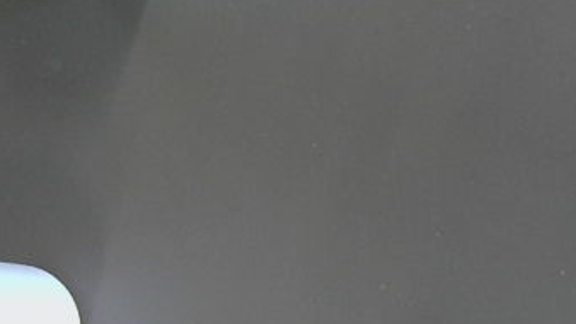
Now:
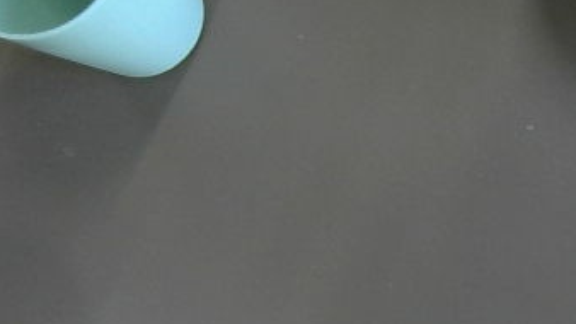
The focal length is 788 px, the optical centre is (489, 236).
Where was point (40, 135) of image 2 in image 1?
[25, 52]
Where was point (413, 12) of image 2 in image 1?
out of view
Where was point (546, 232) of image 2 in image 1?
[544, 75]
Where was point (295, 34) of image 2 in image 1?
out of view
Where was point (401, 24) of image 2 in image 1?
out of view
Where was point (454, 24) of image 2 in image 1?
out of view
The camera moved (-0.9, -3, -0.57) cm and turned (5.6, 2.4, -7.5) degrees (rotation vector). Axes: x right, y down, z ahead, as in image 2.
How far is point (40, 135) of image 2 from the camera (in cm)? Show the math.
Match in image 1: (25, 52)
Lens distortion: small
Without the rotation = (25, 52) rotated by (-5.6, -2.4, 7.5) degrees = (14, 67)
Shift in y = 67 − 135 = -68 px
Pixels from centre = 67 − 236 = -169 px
Depth = (focal length × move down − pixels from centre × move ahead) / shift = (788 × (-3) − (-169) × (-0.57)) / (-68) = (-2364 − 96.33) / (-68) = -2460.33 / (-68) = 36.2 cm
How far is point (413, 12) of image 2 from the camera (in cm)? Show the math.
Match in image 1: out of view, so can't triangulate
Depth by eye ≈ 34.7 cm
